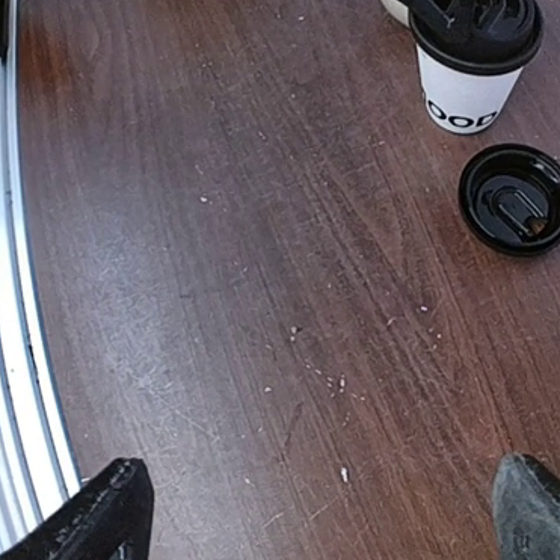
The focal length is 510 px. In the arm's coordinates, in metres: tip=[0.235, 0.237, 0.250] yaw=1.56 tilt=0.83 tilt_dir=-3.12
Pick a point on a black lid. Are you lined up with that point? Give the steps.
Black lid: pixel (520, 203)
Going straight down, the gripper lands at: (335, 450)
Offset right in the picture ≈ 0.142 m
Offset up in the picture ≈ 0.168 m
Picture right, in the arm's axes = (cos(yaw), sin(yaw)) = (cos(1.56), sin(1.56)) = (0.011, 1.000)
Picture up, in the arm's axes = (-sin(yaw), cos(yaw)) = (-1.000, 0.011)
Move = offset right × picture right + offset up × picture up = 0.142 × (0.011, 1.000) + 0.168 × (-1.000, 0.011) = (-0.166, 0.144) m
New position = tip + move = (0.235, 0.237) + (-0.166, 0.144) = (0.069, 0.381) m
Distance to move = √((-0.166)² + 0.144²) = 0.220 m
Lined up (within 0.02 m)? 0.220 ≥ 0.02, so no
